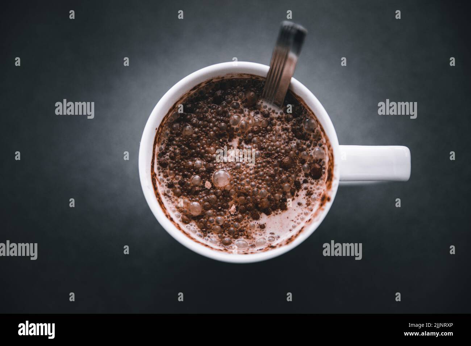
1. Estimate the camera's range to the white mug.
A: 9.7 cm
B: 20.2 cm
B
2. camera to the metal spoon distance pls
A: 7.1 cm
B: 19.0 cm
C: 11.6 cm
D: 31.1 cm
B
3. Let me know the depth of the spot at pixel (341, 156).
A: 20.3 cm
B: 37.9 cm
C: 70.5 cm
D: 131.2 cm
A
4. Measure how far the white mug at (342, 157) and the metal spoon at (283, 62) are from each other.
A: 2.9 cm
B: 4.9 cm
B
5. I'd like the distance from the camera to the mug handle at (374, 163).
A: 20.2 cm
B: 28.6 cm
A
